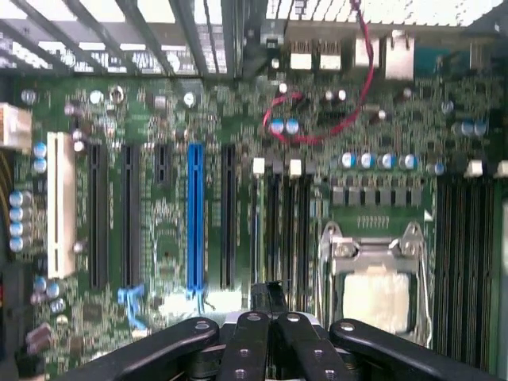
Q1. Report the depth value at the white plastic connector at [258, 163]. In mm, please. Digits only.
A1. 185

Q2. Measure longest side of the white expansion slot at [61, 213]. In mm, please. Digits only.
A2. 86

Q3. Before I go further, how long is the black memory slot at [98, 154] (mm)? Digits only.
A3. 89

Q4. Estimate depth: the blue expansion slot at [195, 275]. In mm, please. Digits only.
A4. 196

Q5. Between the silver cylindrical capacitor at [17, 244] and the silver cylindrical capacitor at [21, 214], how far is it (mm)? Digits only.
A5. 18

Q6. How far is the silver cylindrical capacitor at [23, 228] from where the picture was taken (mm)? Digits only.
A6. 191

